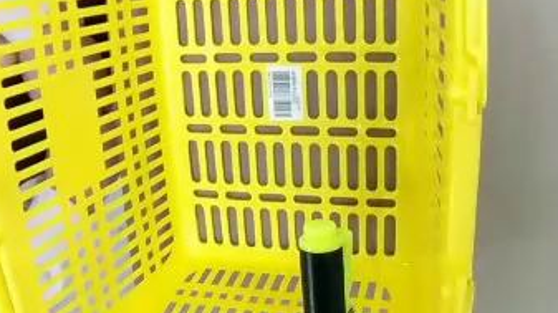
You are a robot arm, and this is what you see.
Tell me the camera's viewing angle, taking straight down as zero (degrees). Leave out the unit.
24
